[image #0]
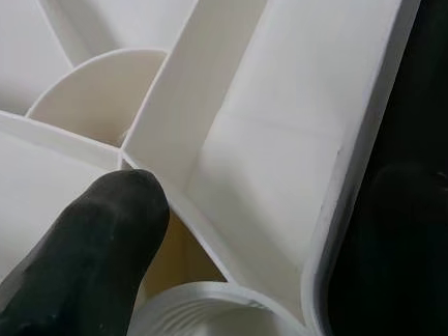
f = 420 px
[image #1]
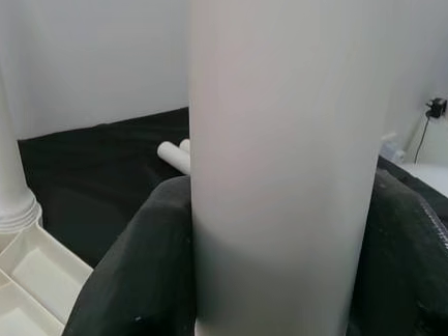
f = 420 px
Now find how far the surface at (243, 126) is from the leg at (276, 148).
0.006 m
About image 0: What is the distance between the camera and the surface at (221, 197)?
0.131 m
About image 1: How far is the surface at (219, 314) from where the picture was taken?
0.076 m
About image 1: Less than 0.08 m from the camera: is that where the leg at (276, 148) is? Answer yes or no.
Yes
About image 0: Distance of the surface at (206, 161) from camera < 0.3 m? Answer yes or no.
Yes
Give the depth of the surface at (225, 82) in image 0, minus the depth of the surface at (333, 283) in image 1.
0.072 m
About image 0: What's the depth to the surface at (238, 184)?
0.130 m
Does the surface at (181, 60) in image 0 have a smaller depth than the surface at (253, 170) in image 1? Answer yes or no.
No
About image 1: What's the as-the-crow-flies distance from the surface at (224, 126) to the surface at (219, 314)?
0.036 m
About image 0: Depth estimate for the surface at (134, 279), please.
0.072 m
